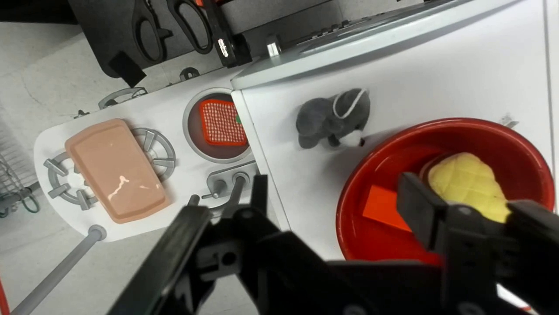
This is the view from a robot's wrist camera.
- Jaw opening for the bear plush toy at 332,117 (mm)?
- 61 millimeters
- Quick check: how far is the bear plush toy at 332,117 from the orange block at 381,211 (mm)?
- 99 millimeters
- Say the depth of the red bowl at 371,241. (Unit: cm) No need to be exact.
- 30 centimeters
